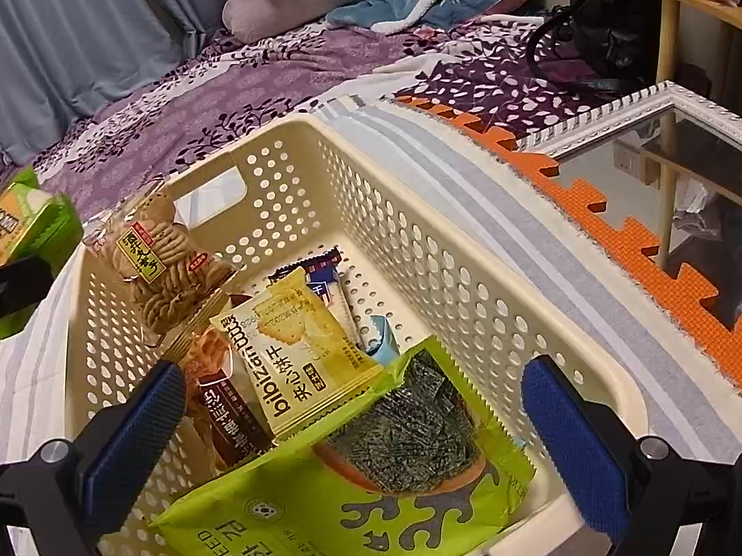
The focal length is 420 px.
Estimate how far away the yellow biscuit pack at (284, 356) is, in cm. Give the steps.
Real span ≈ 4.7 cm
Opposite edges: (249, 377), (340, 326)
Span in pixels = sqrt((340 - 249)^2 + (377 - 326)^2) = 104 px
Depth = focal length * real span / span in pixels = 420 * 4.7 / 104 = 19.0 cm
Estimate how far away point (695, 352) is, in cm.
17.8
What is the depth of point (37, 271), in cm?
12.9
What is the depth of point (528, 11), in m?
0.92
